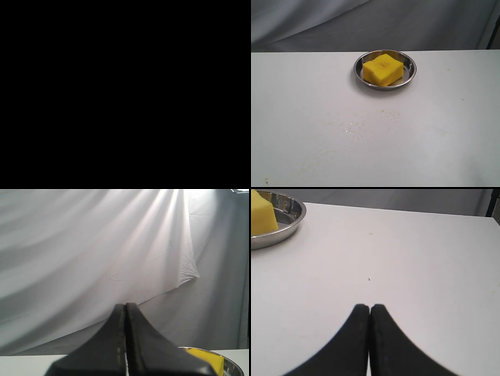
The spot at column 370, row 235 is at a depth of 22 in.
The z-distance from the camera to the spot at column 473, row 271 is 19 in.
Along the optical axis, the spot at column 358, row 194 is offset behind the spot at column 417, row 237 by 23 in.
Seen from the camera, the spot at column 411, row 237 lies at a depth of 22 in.
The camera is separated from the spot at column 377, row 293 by 16 in.
